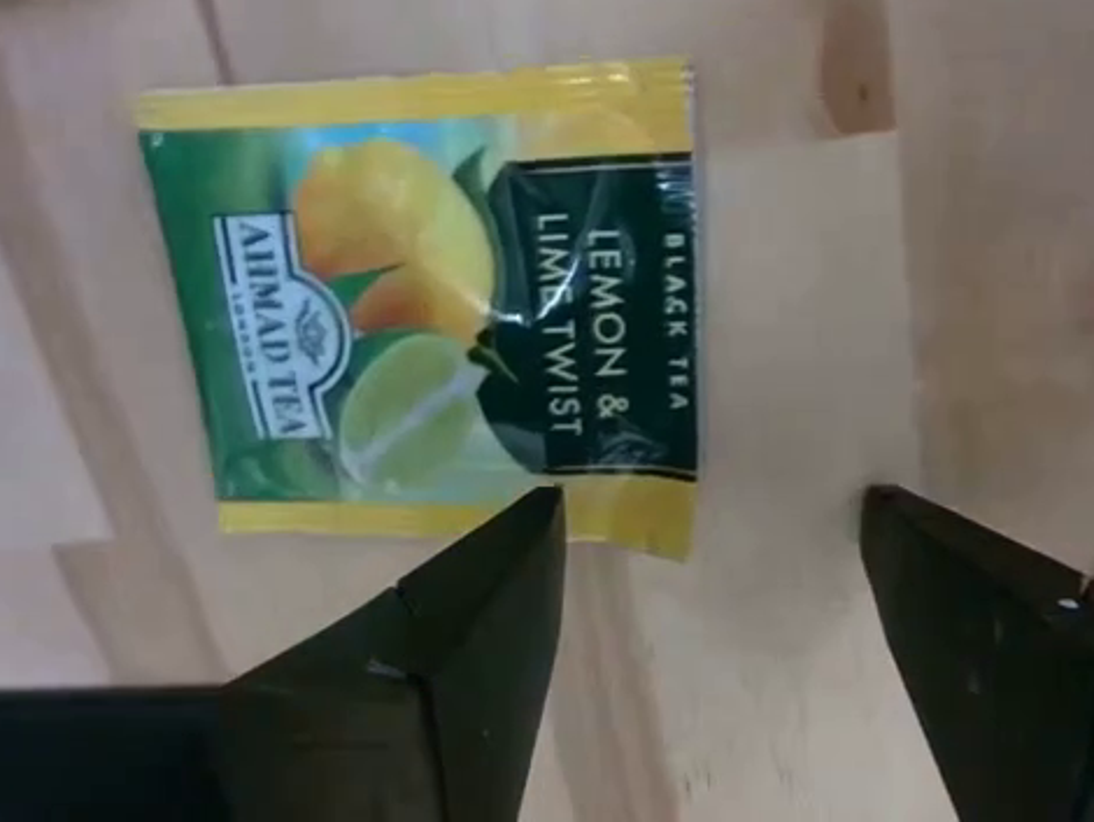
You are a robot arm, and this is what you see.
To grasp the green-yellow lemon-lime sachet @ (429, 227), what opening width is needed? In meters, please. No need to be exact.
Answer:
Approx. 0.07 meters
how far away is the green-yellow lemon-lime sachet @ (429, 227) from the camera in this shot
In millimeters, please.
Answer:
Approx. 98 millimeters
